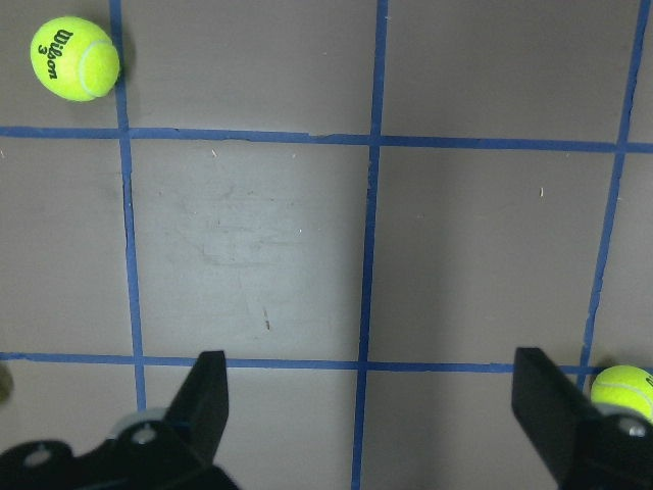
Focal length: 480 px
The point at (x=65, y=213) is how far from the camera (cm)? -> Around 47.0 cm.
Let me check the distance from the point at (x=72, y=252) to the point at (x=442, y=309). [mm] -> 381 mm
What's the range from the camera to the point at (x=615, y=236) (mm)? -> That's 484 mm.
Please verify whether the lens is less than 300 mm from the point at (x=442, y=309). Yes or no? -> no
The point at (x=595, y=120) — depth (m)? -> Roughly 0.456 m.
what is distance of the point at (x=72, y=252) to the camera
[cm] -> Maybe 47.9 cm.
